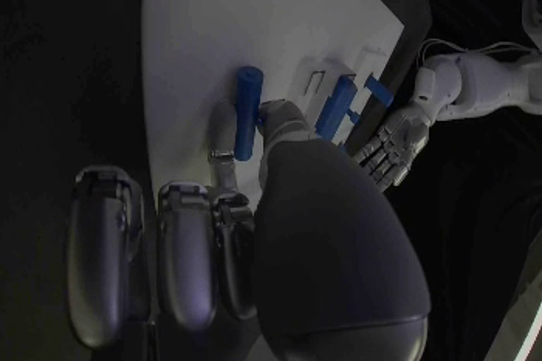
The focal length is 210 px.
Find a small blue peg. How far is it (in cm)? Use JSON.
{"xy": [246, 109], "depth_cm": 12.7}
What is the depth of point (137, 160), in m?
0.104
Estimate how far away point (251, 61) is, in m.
0.120
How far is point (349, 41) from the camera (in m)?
0.186
